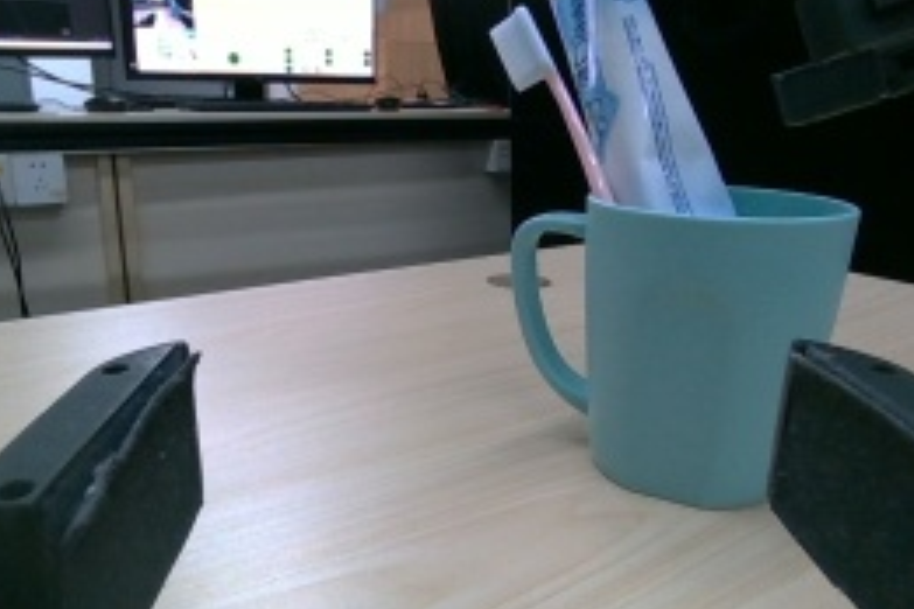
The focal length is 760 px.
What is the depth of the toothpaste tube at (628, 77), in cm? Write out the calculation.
Physical size ≈ 3.2 cm
Edges: (584, 97), (670, 60)
Apparent size = √((670 − 584)² + (97 − 60)²) = 94 px
Distance = focal length × physical size / apparent size = 760 × 3.2 / 94 = 25.9 cm
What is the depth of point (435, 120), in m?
1.356
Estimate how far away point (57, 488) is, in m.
0.067
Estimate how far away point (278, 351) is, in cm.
41.1
